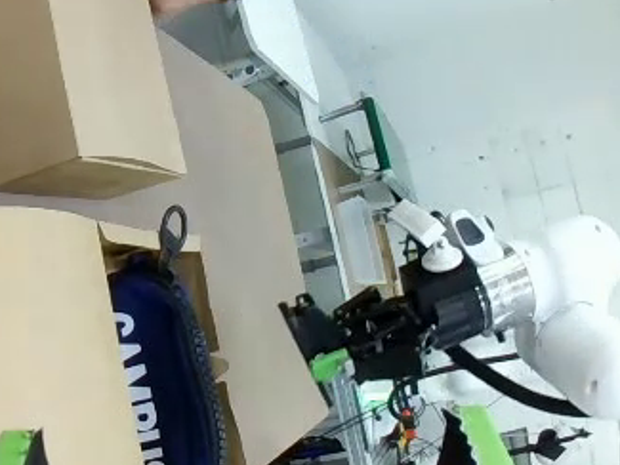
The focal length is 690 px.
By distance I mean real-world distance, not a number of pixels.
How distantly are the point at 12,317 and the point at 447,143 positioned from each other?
340.4cm

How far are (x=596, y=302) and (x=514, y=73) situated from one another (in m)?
3.050

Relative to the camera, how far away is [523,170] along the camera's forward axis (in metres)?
3.511

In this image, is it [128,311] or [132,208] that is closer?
[128,311]

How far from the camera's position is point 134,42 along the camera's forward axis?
56.7 centimetres

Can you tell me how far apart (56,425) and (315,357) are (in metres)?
0.338

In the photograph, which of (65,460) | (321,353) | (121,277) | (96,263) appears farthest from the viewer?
(321,353)

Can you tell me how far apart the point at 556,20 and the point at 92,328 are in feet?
11.887

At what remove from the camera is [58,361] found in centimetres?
37.8

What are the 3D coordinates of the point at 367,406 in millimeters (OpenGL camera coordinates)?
(189, -549, -2145)

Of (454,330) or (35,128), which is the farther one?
(454,330)

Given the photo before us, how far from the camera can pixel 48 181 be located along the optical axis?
1.648 feet

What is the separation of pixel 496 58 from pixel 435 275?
316.6cm

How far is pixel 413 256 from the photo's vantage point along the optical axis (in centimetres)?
68.8

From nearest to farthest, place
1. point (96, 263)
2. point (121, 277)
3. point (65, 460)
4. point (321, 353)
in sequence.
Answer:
point (65, 460) → point (96, 263) → point (121, 277) → point (321, 353)

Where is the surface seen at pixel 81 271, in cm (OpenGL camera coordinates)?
(-14.6, -2.5, -42.5)

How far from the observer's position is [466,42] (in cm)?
358.6

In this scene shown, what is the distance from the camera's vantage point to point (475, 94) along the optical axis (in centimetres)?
356.8

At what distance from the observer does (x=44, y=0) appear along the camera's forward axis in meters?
0.454

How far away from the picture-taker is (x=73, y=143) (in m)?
0.450

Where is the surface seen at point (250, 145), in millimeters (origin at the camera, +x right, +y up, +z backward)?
(-97, 145, -1148)

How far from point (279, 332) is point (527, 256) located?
469 millimetres

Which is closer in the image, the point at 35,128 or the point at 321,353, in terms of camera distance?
the point at 35,128
